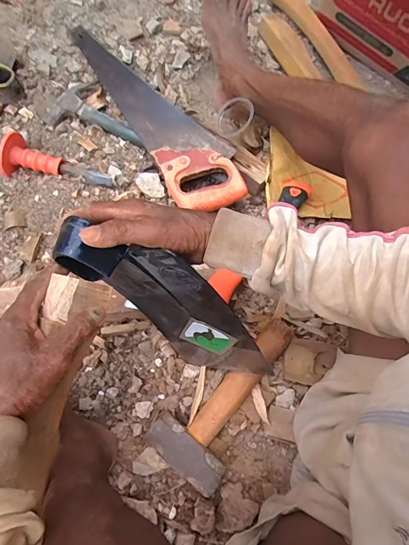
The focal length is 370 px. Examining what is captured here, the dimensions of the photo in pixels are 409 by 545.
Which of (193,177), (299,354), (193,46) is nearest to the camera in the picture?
(299,354)

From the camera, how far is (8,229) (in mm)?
583

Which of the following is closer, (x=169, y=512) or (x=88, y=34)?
(x=169, y=512)

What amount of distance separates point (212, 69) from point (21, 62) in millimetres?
367

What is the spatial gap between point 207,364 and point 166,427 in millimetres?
104

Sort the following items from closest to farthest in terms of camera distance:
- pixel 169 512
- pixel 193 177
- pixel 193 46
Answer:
pixel 169 512, pixel 193 177, pixel 193 46

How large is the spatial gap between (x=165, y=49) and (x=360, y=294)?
0.652 meters

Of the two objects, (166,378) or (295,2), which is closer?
(166,378)

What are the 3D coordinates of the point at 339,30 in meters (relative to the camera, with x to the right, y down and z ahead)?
(0.275, -0.492, 0.747)

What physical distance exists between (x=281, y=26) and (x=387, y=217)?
0.545 metres

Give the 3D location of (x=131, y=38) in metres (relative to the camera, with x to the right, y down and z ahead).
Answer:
(-0.145, -0.469, 0.737)

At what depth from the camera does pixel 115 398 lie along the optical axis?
0.508 meters

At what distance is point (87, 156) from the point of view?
64.9cm

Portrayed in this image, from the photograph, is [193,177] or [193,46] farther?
[193,46]

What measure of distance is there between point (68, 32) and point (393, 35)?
635 millimetres

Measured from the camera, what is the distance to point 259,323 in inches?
22.85

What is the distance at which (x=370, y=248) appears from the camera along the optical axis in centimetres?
34.5

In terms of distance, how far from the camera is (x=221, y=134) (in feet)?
2.178

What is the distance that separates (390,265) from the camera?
33.2 cm

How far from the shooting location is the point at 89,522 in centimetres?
25.9

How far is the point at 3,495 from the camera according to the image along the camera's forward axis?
0.231m

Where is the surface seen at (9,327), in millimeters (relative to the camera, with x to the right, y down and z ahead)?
(-161, 45, 304)

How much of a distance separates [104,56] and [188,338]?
22.20 inches
